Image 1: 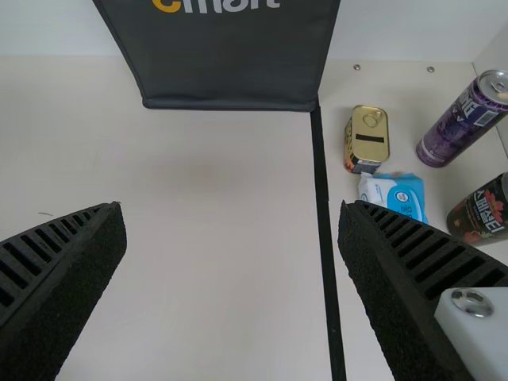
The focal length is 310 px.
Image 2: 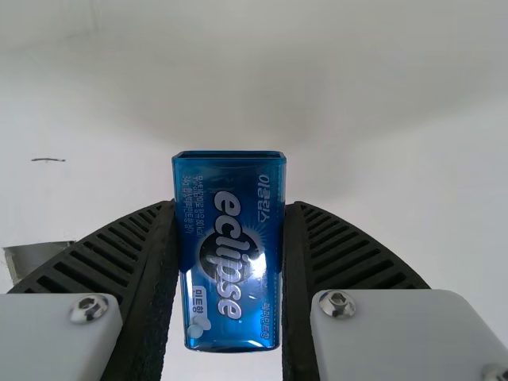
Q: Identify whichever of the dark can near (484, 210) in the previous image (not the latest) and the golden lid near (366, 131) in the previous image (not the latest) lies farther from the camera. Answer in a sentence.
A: The golden lid is more distant.
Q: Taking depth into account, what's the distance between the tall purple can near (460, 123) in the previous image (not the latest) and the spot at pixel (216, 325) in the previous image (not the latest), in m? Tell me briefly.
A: roughly 0.420 metres
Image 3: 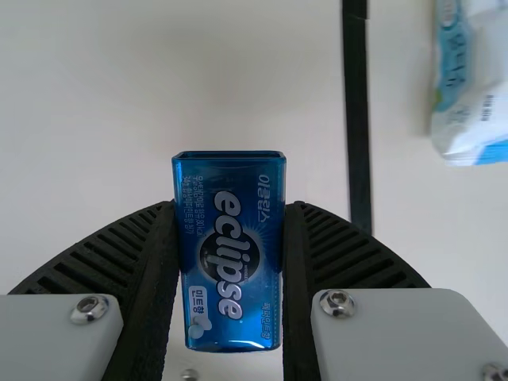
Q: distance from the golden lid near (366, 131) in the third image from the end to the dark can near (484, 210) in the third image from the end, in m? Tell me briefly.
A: Best guess: 0.186 metres.
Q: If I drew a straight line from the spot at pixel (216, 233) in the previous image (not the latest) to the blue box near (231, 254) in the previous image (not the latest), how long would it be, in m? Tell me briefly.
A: 0.009 metres
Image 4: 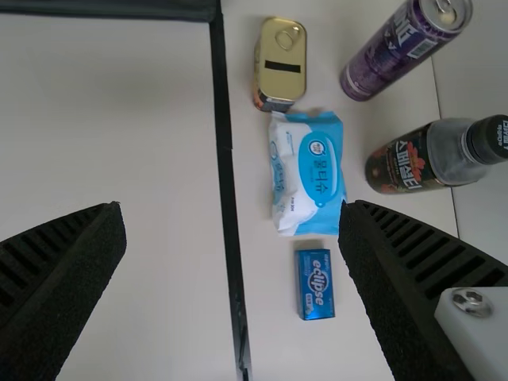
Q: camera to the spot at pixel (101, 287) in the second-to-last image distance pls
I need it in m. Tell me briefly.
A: Roughly 0.075 metres.
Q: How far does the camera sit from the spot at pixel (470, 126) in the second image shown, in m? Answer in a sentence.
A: The spot at pixel (470, 126) in the second image shown sits about 0.175 metres away.
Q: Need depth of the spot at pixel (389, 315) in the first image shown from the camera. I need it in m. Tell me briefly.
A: Around 0.074 metres.
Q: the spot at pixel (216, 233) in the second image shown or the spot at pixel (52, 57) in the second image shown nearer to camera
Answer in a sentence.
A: The spot at pixel (216, 233) in the second image shown is closer to the camera.
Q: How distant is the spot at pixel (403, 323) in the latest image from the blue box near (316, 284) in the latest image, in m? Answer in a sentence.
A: My estimate is 0.302 metres.
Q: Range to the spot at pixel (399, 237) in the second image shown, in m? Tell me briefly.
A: Looks like 0.190 metres.
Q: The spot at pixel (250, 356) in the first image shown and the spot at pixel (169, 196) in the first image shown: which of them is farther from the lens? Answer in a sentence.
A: I'd go with the spot at pixel (169, 196) in the first image shown.
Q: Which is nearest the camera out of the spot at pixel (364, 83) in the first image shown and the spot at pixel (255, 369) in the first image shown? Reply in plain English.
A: The spot at pixel (255, 369) in the first image shown, by the look of it.
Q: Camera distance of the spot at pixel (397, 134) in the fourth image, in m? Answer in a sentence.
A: The spot at pixel (397, 134) in the fourth image sits about 0.434 metres away.
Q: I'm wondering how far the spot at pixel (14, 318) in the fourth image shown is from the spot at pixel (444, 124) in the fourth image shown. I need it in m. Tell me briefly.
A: Looks like 0.338 metres.
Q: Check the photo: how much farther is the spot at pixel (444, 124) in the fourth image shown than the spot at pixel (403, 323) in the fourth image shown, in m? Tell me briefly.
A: Around 0.227 metres deeper.
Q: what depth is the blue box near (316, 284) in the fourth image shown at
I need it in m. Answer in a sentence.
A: The camera is 0.357 metres from the blue box near (316, 284) in the fourth image shown.
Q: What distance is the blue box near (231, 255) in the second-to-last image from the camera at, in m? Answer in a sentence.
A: That's 0.109 metres.
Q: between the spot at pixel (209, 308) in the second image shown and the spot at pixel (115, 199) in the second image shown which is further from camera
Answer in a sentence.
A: The spot at pixel (115, 199) in the second image shown is more distant.
